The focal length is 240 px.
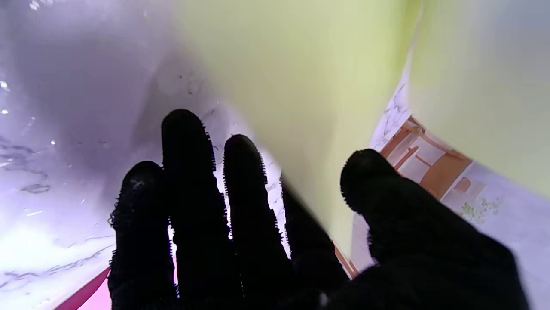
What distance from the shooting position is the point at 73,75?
3.06 inches

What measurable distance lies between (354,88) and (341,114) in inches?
1.08

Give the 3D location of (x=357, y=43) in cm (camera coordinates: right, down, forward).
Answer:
(6.8, -8.8, 18.0)

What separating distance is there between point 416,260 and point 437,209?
0.62 inches

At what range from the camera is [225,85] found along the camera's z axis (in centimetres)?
12.2

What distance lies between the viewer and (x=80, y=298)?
0.139 m

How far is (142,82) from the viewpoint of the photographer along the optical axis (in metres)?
0.094

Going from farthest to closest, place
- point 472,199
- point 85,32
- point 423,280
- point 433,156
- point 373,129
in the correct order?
point 433,156
point 472,199
point 373,129
point 85,32
point 423,280

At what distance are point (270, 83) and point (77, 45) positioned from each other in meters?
0.094

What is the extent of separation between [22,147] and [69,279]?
0.286 feet

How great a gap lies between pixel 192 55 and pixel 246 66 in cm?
3.1

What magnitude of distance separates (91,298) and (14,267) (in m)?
0.060

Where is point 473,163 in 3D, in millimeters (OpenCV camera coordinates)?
(486, 13, 552)

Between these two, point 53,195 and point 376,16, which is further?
point 376,16

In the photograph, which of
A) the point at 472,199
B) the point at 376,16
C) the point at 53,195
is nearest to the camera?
the point at 53,195

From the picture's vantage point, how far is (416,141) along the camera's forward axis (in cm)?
62.0

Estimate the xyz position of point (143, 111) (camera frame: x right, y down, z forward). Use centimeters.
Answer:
(-5.4, -2.0, 10.1)

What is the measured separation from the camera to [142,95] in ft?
0.317

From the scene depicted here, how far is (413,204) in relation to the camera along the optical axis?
6.3cm

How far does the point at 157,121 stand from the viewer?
0.352 ft

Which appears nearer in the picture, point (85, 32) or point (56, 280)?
point (85, 32)

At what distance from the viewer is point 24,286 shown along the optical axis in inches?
4.32
